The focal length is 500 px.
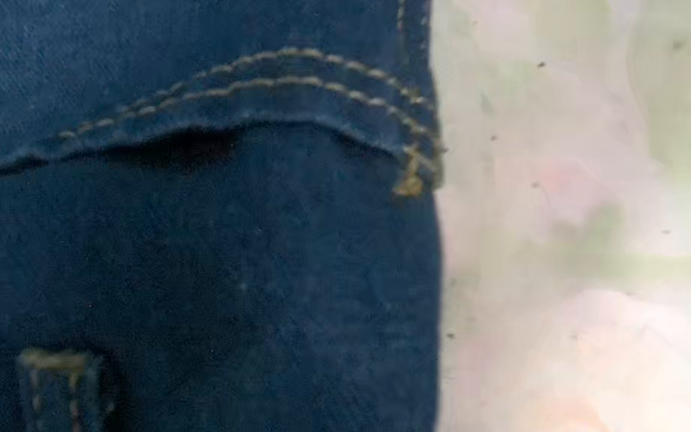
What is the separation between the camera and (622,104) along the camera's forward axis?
12.8 cm

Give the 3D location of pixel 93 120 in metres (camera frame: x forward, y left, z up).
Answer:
(0.109, 0.055, 0.019)

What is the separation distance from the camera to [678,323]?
11.9cm

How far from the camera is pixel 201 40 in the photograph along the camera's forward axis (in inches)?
4.40

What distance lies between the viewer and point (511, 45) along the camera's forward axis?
5.12 inches

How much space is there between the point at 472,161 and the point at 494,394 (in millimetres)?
51

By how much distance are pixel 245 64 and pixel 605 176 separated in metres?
0.087

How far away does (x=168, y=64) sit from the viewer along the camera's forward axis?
4.44 inches

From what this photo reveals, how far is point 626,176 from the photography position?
0.125 metres

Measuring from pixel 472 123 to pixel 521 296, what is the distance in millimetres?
41

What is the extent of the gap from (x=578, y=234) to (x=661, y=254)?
2.0cm

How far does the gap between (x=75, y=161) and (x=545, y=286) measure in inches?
4.18

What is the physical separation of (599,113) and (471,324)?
5.8 centimetres

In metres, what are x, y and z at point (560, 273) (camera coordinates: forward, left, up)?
(0.120, -0.050, -0.013)

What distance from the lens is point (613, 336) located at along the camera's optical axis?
11.8 cm

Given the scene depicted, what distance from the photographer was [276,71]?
0.316ft

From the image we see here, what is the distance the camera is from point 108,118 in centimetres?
10.7

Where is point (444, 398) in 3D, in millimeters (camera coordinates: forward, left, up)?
(113, -22, -39)
